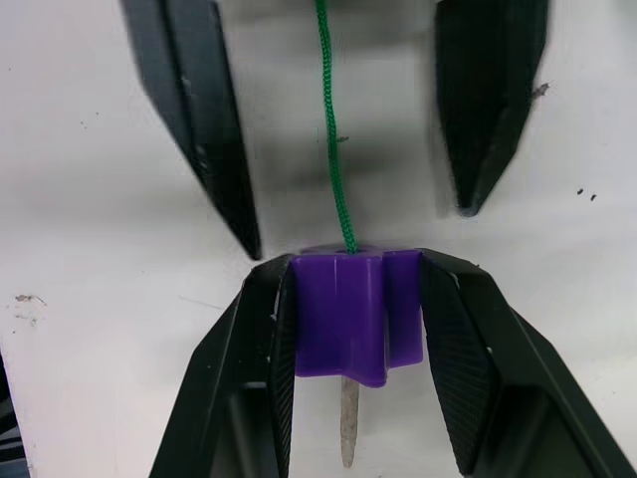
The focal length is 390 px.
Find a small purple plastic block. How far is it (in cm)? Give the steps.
Pixel: (359, 319)
Edges: (355, 255), (360, 382)
Size in pixels = sqrt((360 - 355)^2 + (382 - 255)^2) = 127 px
Physical size ≈ 2.9 cm
Depth = focal length * physical size / size in pixels = 390 * 2.9 / 127 = 8.9 cm
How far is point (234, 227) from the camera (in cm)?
7.9
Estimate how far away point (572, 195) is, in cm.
11.5
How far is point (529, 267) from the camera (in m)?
0.11
